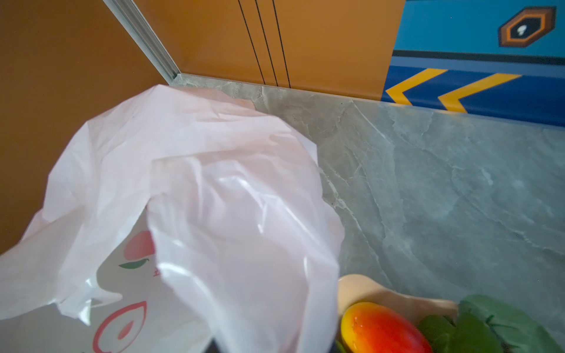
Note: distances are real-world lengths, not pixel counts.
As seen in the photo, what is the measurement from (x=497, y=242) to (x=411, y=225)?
3.44 inches

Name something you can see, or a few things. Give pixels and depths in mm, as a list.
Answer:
- mango (382,330): 154 mm

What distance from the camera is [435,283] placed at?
9.10 inches

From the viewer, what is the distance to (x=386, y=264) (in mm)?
251

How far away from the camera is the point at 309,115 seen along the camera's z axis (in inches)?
15.66

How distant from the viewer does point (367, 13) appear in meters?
0.294

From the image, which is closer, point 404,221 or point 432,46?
point 404,221

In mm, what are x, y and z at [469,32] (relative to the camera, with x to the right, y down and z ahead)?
(256, -171, 261)

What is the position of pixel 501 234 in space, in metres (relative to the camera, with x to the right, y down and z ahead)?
(0.272, 0.071, 0.238)

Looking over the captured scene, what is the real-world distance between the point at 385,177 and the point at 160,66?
67.3cm

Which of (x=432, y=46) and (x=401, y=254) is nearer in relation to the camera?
(x=401, y=254)

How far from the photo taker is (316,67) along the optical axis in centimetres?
40.4

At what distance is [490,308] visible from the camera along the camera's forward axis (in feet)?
0.496

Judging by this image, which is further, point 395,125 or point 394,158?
point 395,125

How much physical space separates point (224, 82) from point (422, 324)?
55.7cm

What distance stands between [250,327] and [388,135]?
35.5 cm

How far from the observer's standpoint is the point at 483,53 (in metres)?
0.272

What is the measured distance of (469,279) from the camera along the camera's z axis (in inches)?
8.87
